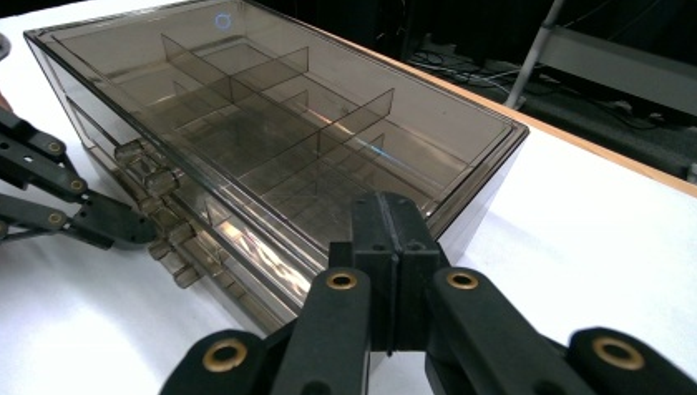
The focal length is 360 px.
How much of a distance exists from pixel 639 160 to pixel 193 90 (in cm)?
182.6

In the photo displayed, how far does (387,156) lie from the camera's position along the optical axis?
0.238 meters

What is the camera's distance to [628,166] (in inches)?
14.42

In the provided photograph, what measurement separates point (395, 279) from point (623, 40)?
6.670 ft

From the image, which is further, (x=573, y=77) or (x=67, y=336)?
(x=573, y=77)

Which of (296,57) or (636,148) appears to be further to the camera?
(636,148)

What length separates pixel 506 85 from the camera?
179.6 cm

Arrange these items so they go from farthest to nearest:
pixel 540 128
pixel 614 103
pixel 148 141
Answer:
pixel 614 103 > pixel 540 128 > pixel 148 141

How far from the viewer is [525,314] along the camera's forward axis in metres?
0.219

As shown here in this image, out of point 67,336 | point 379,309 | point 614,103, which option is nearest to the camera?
point 379,309

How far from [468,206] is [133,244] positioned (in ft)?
0.597

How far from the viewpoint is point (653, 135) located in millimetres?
1640

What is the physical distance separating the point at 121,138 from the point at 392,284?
0.529 feet

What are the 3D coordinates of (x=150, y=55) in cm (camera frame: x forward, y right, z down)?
(22.8, -12.7, -9.1)

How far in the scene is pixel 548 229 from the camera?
270 mm

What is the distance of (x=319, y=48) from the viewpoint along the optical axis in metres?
0.240

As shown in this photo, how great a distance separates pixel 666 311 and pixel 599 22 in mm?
1772

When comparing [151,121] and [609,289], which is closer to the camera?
[151,121]

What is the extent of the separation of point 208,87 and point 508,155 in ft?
0.614

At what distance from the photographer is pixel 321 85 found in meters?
0.253

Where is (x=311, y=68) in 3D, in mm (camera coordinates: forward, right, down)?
(252, -26, -90)

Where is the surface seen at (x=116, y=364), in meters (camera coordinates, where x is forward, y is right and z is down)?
(0.179, -0.116, 0.084)

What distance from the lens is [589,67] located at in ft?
4.722
